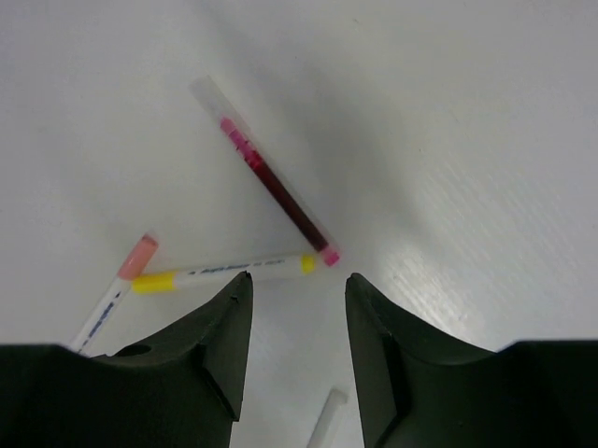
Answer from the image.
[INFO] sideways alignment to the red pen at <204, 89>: 2.4 in left
